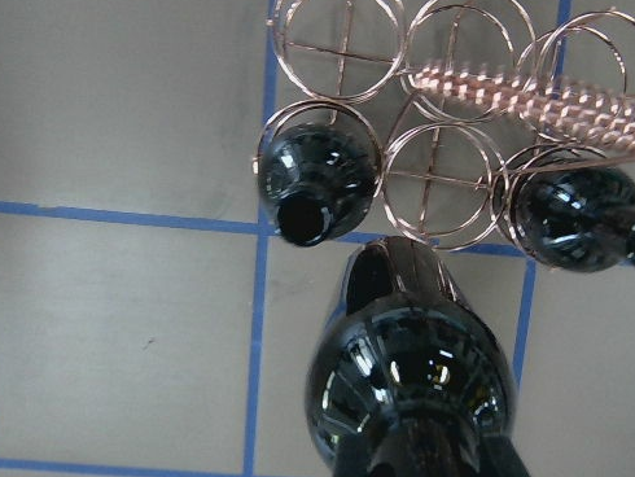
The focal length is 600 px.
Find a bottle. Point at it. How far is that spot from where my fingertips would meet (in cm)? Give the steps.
Where the fingertips would meet: at (424, 469), depth ~ 16.0 cm
Bottle: at (309, 197), depth ~ 25.9 cm
Ahead = object depth - fingertip depth = 25.9 - 16.0 = 9.9 cm
Right of the fingertips ~ -4.2 cm
Down from the fingertips ~ -8.1 cm
Total distance = sqrt(ahead**2 + right**2 + down**2) = sqrt(9.9**2 + (-4.2)**2 + (-8.1)**2) = 13.5 cm
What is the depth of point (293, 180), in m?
0.33
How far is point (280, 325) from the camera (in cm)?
53.2
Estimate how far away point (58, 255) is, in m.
0.51
